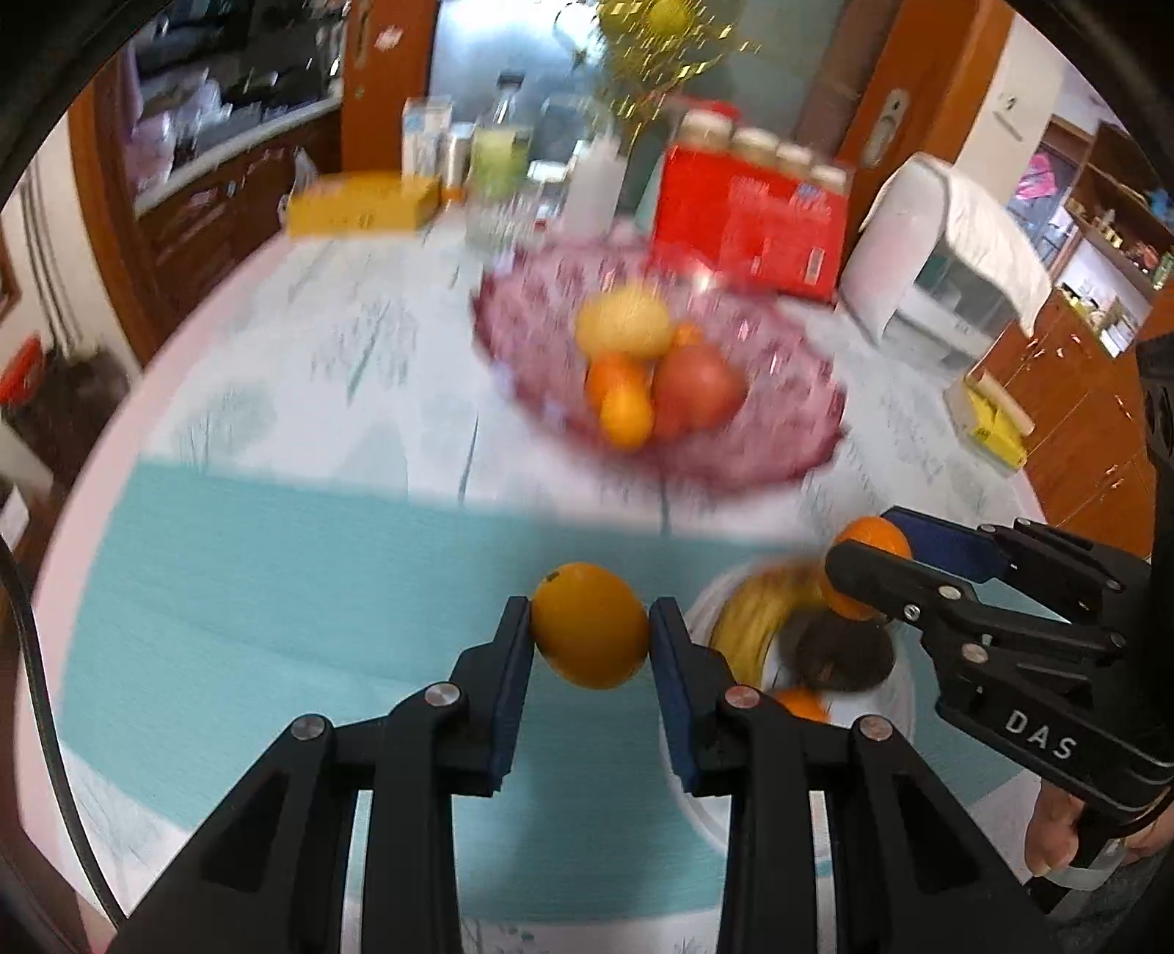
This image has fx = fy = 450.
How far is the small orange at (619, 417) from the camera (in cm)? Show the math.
Real span: about 3.3 cm
Endpoints: (600, 417), (654, 417)
Apparent span = 654 - 600 = 54 px
Distance from the camera = focal length * real span / apparent span = 450 * 3.3 / 54 = 27.5 cm
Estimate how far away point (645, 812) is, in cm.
18.5
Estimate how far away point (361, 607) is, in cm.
21.4
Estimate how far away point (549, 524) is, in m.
0.27
